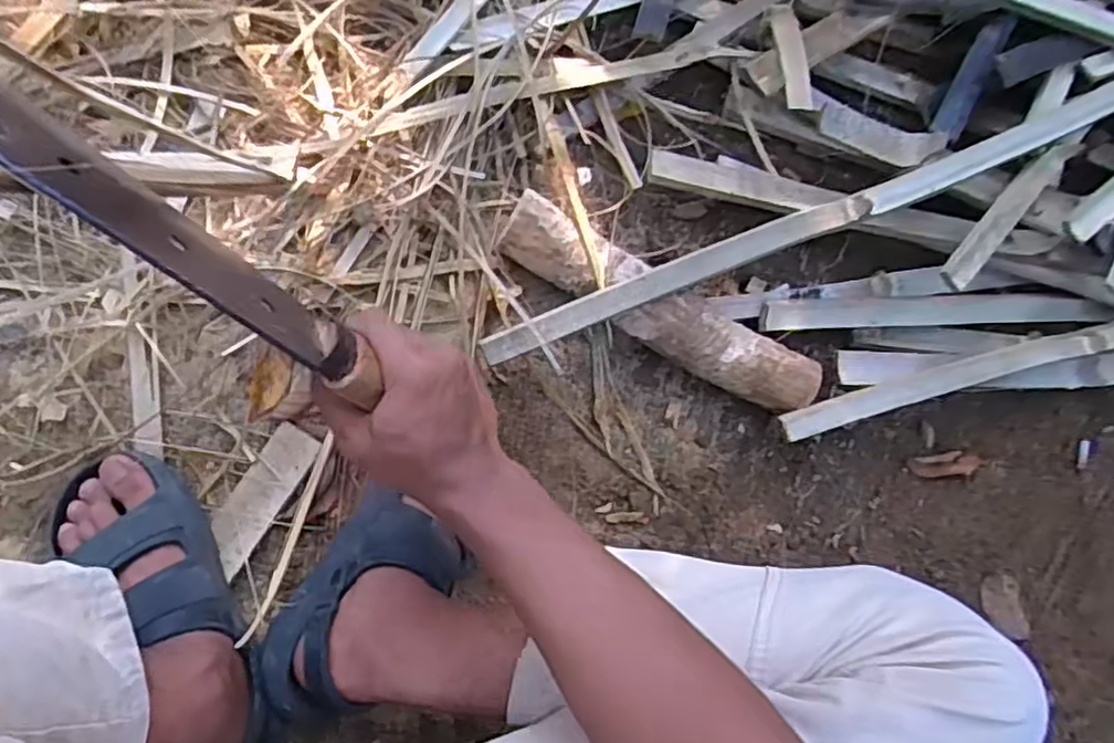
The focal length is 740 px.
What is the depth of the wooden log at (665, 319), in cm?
69.1
